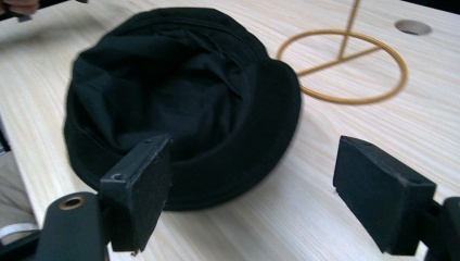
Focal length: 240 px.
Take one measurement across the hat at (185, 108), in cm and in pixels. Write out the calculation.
Physical size: about 17.5 cm
Opposite edges: (72, 80), (292, 135)
Apparent size = sqrt((292 - 72)^2 + (135 - 80)^2) = 227 px
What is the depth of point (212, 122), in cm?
20.3
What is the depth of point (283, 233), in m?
0.178
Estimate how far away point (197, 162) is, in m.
0.154
